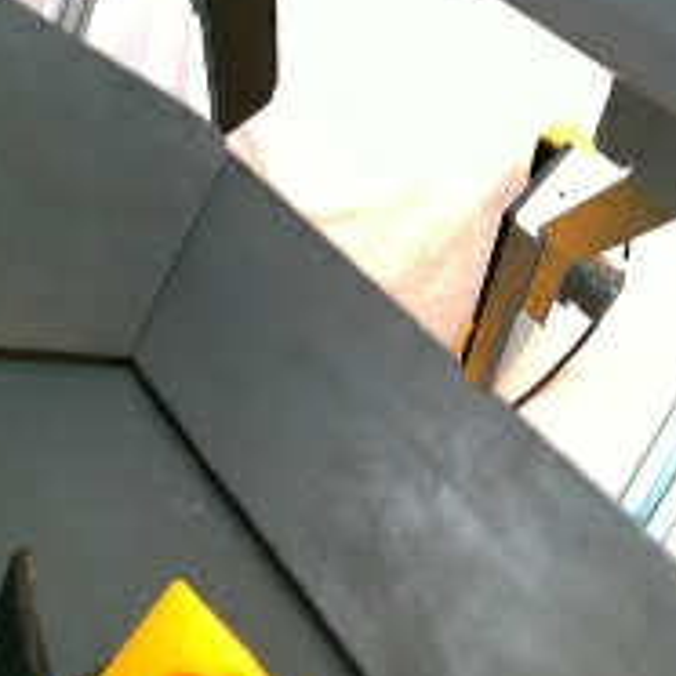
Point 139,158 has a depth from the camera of 51.2 centimeters.
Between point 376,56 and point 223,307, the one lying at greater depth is point 376,56.
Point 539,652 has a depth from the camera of 37.5 centimeters.
